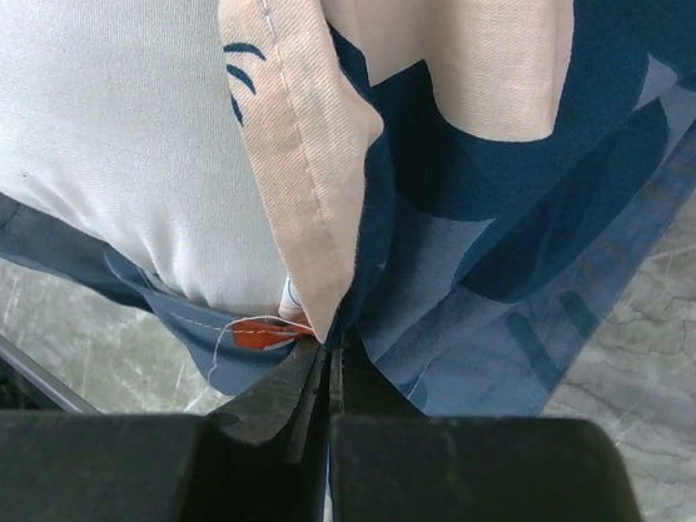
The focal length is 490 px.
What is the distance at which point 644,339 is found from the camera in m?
0.174

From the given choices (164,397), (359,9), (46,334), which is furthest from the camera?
(46,334)

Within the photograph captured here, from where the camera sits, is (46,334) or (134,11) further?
(46,334)

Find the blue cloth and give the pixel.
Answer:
[505, 284]

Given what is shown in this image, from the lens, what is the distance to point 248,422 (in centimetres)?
7.3

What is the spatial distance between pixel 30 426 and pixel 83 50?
3.50 inches

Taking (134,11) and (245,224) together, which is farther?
(245,224)

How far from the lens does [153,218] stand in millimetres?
121

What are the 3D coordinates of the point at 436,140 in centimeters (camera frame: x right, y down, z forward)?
(1.8, -2.5, 10.3)

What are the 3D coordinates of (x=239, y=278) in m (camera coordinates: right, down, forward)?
(-0.028, 0.005, 0.127)

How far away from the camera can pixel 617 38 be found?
4.17 inches

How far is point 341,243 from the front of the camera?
0.308 ft

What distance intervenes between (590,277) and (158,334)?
0.262 metres

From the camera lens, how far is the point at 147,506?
1.18 inches

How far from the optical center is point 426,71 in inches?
3.77

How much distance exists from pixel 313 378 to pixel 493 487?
0.222ft

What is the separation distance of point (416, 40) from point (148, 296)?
103 millimetres

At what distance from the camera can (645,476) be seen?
0.178 m
